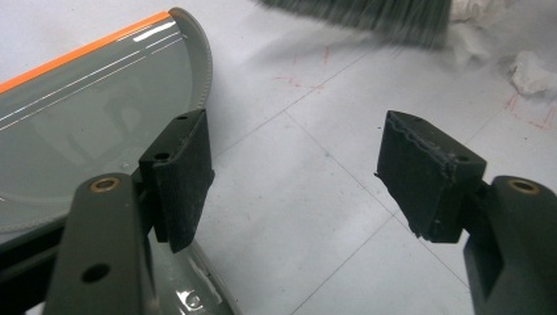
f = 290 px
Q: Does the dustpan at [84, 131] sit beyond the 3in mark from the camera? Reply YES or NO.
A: YES.
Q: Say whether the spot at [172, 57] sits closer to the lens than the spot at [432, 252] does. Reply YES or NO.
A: NO.
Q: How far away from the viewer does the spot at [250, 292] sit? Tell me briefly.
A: 5.6in.
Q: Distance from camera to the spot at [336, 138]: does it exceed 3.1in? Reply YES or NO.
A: YES.
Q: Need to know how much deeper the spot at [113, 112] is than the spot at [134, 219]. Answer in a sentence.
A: Depth difference is 5.0in.
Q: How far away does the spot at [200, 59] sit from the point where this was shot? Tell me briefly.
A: Depth: 8.0in.
